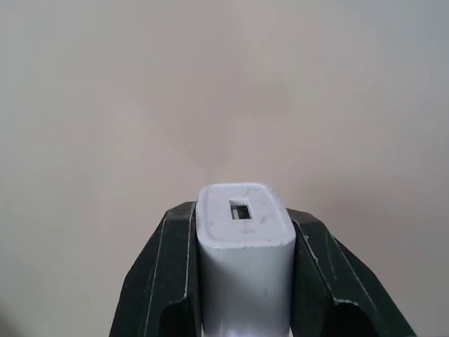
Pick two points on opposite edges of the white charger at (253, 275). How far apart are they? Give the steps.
Physical size ≈ 2.1 cm
Edge pixels: (202, 276), (292, 275)
Apparent size = √((292 - 202)² + (276 - 275)²) = 90 px
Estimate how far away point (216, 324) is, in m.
0.075
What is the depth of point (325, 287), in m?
0.061
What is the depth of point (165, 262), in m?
0.067
